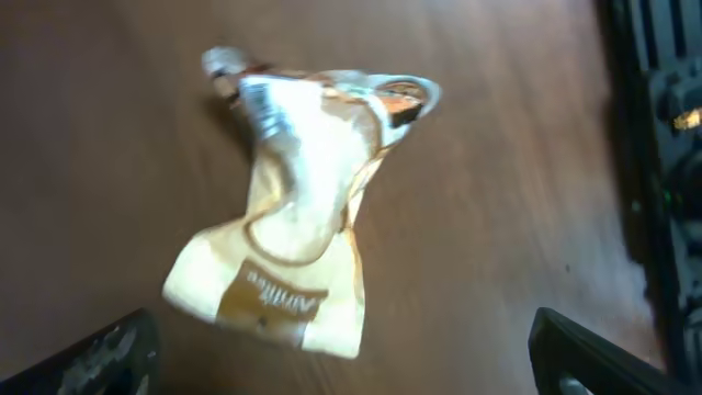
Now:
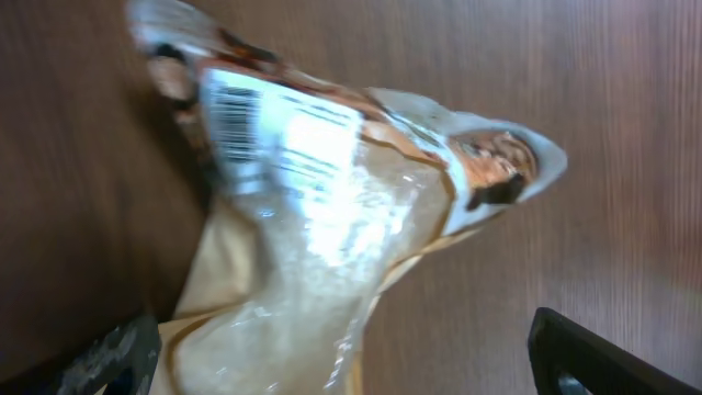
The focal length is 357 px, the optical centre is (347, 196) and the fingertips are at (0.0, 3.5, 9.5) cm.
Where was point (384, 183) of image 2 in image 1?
[338, 119]
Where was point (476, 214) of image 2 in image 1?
[400, 130]
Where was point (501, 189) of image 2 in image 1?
[411, 112]
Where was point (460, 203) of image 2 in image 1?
[385, 124]
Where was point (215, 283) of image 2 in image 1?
[263, 198]
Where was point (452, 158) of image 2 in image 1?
[372, 99]
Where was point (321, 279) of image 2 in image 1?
[320, 181]
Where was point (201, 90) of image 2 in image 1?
[240, 89]
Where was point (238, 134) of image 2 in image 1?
[261, 106]
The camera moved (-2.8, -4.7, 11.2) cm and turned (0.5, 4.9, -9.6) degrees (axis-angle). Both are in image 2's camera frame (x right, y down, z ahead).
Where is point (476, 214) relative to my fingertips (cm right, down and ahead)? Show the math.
In image 1: (400, 130)
Lens distortion: small
With the camera's turn undone = (400, 130) rotated by (-0.5, -4.9, 9.6) degrees = (379, 141)
Shift in x = 379 - 476 = -97 px
Pixels from centre = 379 - 347 = 32 px
Depth = (focal length · move right - pixels from centre · move ahead) / shift = (357 · (-2.8) - 32 · 11.2) / (-97) = (-999.6 - 358.4) / (-97) = -1358 / (-97) = 14.0 cm
Right of the camera = (x - centre x) · depth / focal length = (476 - 347) · 14.0 / 357 = 5.1 cm
Down from the camera = (y - centre y) · depth / focal length = (214 - 196) · 14.0 / 357 = 0.7 cm
Offset = (right, down, depth) - fingertips = (5.1, 0.7, 14.0) - (0.0, 3.5, 9.5) = (5.1, -2.8, 4.5) cm
Is that point where the fingertips would close? no
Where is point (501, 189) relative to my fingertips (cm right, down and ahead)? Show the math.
In image 1: (411, 112)
Lens distortion: small
With the camera's turn undone = (411, 112) rotated by (-0.5, -4.9, 9.6) degrees = (393, 125)
Shift in x = 393 - 501 = -108 px
Pixels from centre = 393 - 347 = 46 px
Depth = (focal length · move right - pixels from centre · move ahead) / shift = (357 · (-2.8) - 46 · 11.2) / (-108) = (-999.6 - 515.2) / (-108) = -1514.8 / (-108) = 14.0 cm
Right of the camera = (x - centre x) · depth / focal length = (501 - 347) · 14.0 / 357 = 6.0 cm
Down from the camera = (y - centre y) · depth / focal length = (189 - 196) · 14.0 / 357 = -0.3 cm
Offset = (right, down, depth) - fingertips = (6.0, -0.3, 14.0) - (0.0, 3.5, 9.5) = (6.0, -3.8, 4.5) cm
Is that point where the fingertips would close? no
